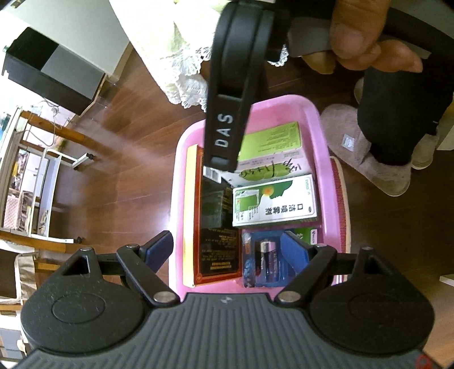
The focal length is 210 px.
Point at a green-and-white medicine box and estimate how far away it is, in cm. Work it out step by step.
Pixel: (275, 201)
Edge pixels: (270, 181), (275, 222)
Span in pixels = sqrt((275 - 270)**2 + (222 - 181)**2) = 41 px
True span ~ 5.2 cm
Depth = focal length * true span / span in pixels = 210 * 5.2 / 41 = 26.6 cm
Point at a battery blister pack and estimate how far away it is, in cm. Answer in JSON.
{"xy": [267, 261], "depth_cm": 25.3}
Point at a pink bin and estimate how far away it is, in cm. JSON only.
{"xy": [309, 124], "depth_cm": 18.2}
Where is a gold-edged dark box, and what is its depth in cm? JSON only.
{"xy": [218, 255], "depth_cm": 24.5}
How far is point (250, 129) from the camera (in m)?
0.246
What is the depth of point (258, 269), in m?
0.261
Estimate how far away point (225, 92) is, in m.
0.072
